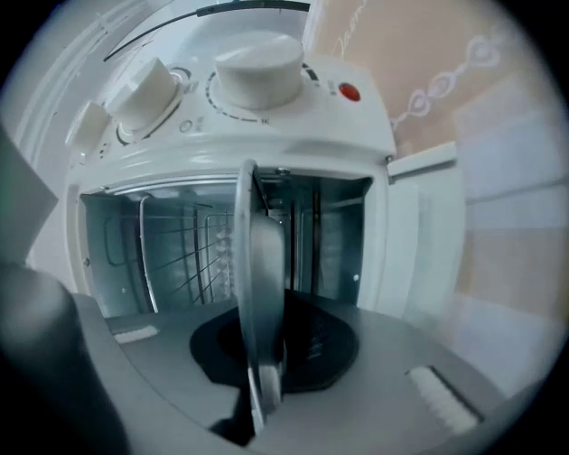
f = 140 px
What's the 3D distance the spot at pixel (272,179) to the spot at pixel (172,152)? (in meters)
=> About 0.059 m.
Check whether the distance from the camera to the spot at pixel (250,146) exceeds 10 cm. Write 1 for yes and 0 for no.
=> 0
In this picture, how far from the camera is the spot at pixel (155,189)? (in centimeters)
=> About 7.4 cm.
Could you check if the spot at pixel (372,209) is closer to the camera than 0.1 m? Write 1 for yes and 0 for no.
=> 1
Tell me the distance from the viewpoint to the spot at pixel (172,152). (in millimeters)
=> About 54 mm.
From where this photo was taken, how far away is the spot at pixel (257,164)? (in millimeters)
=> About 64 mm.
